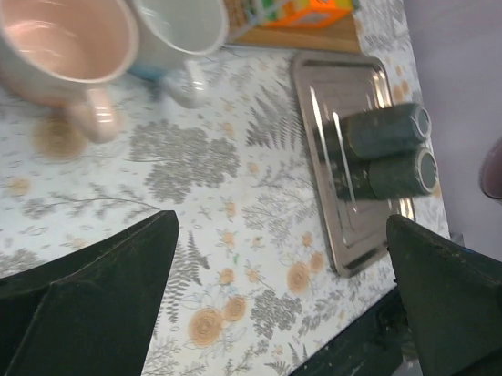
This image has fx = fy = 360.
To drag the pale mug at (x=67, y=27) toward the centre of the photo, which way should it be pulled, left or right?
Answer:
right
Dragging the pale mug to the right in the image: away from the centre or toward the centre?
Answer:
toward the centre
